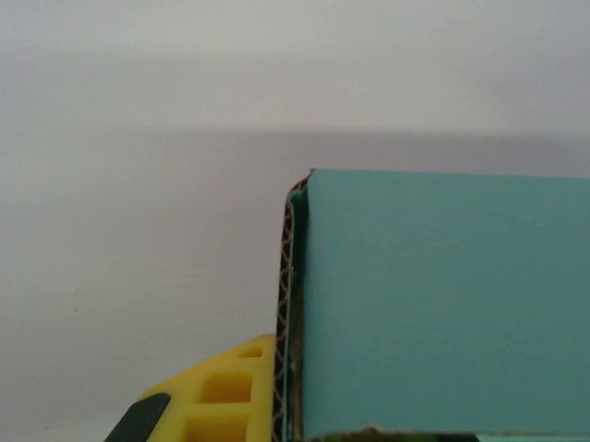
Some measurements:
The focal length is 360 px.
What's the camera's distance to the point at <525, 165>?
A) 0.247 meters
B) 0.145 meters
A

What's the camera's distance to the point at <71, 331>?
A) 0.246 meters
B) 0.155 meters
B

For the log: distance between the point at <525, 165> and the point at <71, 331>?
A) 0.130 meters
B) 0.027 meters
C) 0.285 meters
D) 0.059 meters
C

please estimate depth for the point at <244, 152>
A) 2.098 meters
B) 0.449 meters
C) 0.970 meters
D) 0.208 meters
D

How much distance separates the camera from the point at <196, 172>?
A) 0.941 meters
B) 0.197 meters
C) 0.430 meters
B

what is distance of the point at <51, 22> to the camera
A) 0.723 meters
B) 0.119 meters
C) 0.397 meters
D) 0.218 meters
D

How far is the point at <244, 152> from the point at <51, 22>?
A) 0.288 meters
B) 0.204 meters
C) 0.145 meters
C

